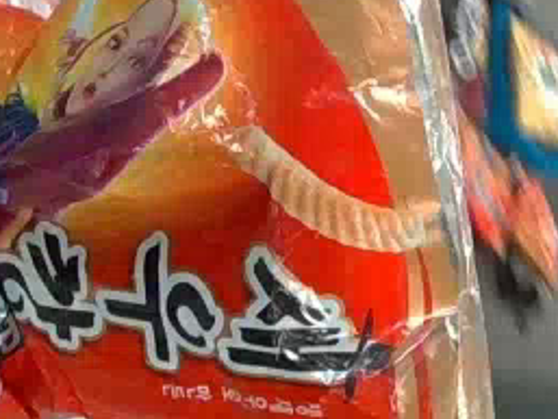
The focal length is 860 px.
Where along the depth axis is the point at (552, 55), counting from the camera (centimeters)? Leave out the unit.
143.5

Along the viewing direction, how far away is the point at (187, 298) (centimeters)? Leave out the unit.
15.9

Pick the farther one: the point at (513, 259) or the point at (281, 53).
point at (513, 259)

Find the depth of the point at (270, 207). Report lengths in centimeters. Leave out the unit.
15.5

